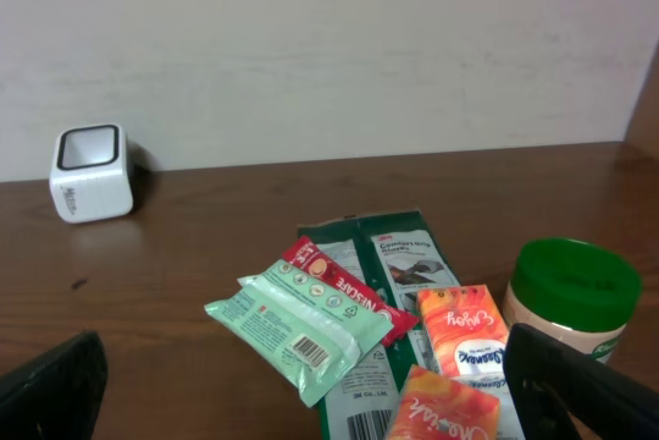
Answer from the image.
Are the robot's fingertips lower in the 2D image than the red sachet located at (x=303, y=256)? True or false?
True
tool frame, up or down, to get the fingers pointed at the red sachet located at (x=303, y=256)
Down
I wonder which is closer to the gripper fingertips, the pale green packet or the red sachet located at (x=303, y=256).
The pale green packet
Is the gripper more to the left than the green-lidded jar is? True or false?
True
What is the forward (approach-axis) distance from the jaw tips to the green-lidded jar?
Roughly 13.0 cm
